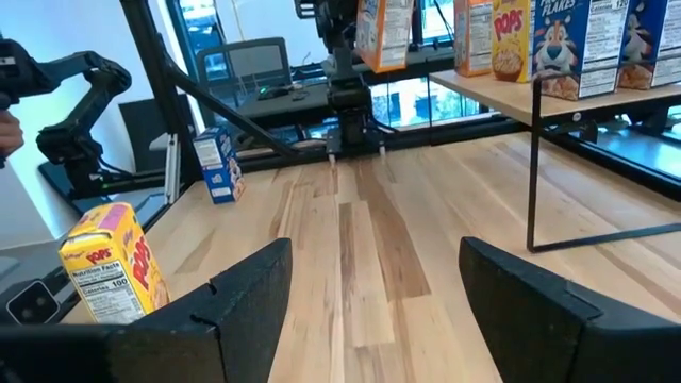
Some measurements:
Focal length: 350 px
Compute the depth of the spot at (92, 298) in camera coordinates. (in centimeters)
The spot at (92, 298) sits about 28.6cm away.

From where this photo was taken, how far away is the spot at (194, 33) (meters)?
It's 3.075m away.

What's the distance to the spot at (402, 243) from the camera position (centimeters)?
That's 42.2cm.

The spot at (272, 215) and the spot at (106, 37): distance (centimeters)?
approx 358.3cm

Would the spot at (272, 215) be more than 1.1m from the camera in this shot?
nope

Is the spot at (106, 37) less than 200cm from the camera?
nope

